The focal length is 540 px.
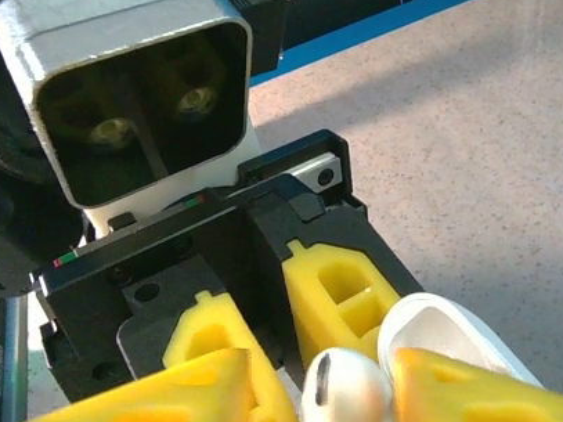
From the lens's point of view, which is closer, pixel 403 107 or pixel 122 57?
pixel 122 57

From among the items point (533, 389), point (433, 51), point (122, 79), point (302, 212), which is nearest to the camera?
point (533, 389)

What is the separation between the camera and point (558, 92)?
0.505 metres

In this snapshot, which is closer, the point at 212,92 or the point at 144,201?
the point at 212,92

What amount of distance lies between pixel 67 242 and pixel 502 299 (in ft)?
0.933

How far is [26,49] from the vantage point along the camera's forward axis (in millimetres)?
88

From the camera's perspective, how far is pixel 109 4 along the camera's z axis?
3.75 inches

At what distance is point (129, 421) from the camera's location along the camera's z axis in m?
0.075

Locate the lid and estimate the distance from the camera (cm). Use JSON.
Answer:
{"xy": [458, 343], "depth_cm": 9.8}

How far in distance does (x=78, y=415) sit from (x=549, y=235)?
1.310 feet

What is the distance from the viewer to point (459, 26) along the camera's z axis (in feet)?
2.043

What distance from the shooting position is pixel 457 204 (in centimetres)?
44.2

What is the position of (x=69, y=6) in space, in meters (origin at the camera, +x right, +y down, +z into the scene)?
(-0.037, -0.036, 0.094)

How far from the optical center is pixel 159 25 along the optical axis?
0.094m

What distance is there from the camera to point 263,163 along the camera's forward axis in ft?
0.524

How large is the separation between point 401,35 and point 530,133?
232 millimetres

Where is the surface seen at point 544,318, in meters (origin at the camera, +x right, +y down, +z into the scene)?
(0.176, 0.073, 0.357)

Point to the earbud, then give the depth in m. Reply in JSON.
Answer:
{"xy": [342, 406], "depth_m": 0.096}

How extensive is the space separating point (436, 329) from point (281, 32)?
74 millimetres
